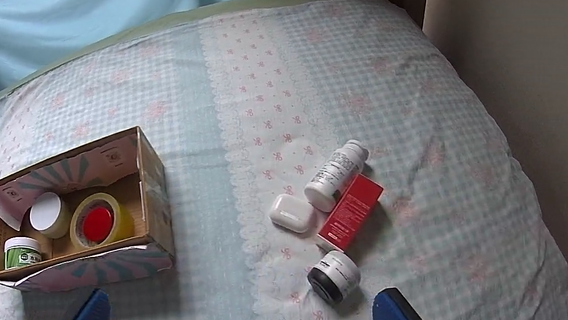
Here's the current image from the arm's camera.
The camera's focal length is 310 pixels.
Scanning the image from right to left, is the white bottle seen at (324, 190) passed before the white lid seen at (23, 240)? yes
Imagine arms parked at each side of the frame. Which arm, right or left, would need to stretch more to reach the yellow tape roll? right
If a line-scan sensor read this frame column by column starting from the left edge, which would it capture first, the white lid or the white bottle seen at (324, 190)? the white lid
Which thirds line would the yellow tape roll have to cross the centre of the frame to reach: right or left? right
